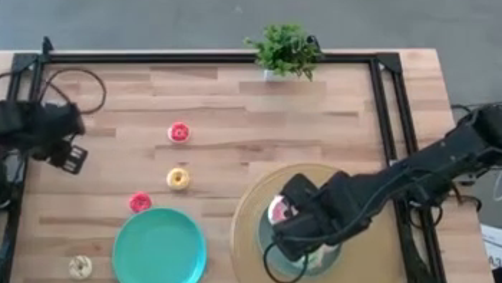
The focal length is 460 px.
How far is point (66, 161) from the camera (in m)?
0.938
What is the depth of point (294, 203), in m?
0.809
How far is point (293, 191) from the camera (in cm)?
81.9
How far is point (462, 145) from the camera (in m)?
0.634
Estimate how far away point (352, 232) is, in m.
0.665
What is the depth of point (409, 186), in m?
0.647
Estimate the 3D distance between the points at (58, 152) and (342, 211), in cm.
57.6
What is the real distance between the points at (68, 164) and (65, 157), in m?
0.016
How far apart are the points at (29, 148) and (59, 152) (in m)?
0.110
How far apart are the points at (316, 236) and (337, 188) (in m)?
0.093
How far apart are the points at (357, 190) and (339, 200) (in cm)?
3.0
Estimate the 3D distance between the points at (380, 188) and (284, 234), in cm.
16.0
